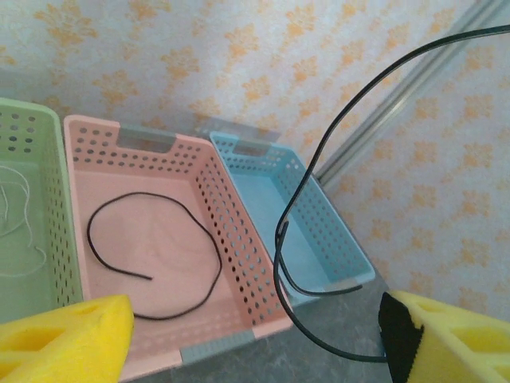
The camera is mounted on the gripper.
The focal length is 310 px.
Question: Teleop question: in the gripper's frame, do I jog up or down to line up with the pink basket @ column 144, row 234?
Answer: down

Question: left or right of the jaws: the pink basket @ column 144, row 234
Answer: left

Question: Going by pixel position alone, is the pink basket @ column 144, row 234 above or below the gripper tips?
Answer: above

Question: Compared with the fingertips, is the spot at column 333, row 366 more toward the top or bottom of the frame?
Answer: bottom

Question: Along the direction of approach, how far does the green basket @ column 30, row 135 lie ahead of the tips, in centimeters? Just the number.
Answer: 28.0

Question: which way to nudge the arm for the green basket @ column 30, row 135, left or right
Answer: left

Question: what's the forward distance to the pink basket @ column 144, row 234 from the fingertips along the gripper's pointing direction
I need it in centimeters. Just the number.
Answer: 27.2

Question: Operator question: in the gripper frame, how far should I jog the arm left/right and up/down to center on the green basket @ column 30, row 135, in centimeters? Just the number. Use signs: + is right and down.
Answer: [-26.2, 2.6]

